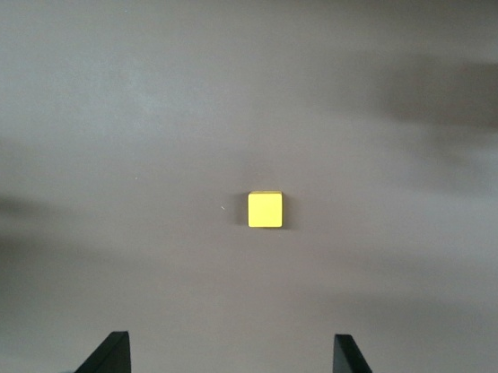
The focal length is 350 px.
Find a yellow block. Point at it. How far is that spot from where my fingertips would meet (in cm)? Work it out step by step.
Where the fingertips would meet: pixel (235, 342), depth ≈ 16.4 cm
Yellow block: pixel (265, 203), depth ≈ 51.2 cm
Forward = object depth - fingertip depth = 51.2 - 16.4 = 34.8 cm
Right of the fingertips ≈ 2.1 cm
Down from the fingertips ≈ -7.8 cm
Distance = sqrt(forward^2 + right^2 + down^2) = sqrt(34.8^2 + 2.1^2 + (-7.8)^2) = 35.7 cm
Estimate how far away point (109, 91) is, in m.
0.547
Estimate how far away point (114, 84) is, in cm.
54.5
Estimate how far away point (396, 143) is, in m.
0.535
